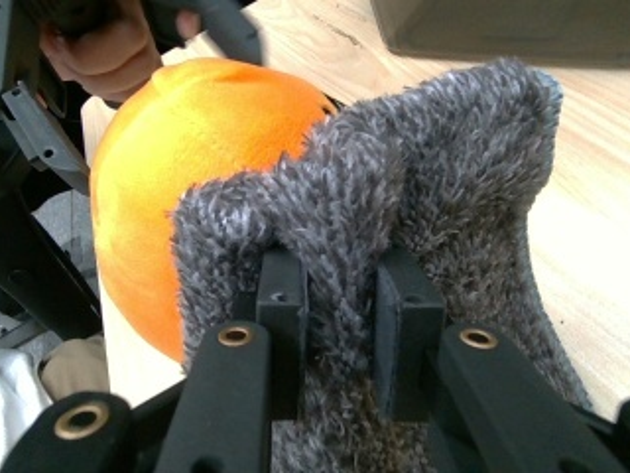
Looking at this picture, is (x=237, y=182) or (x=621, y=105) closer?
(x=237, y=182)

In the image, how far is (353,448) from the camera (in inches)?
3.65

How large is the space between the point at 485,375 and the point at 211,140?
0.101 m

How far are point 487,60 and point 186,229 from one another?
0.938 ft

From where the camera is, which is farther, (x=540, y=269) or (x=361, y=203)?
(x=540, y=269)

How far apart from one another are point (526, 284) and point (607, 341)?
0.269 ft

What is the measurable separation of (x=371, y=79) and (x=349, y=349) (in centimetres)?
28.1

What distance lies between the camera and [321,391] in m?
0.089

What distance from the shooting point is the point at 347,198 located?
83mm

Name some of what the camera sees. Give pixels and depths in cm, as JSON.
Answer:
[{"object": "grey fuzzy cloth", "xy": [404, 225], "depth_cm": 9.7}]

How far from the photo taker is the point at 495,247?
10.9 centimetres

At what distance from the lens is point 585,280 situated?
0.190 m

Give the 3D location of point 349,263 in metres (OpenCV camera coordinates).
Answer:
(0.007, 0.005, 0.085)

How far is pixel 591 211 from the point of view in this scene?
209 millimetres

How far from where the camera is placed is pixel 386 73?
1.071 feet

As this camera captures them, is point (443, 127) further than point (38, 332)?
No

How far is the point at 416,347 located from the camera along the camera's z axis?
76mm

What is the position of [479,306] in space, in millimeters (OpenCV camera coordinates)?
(42, 18, 112)
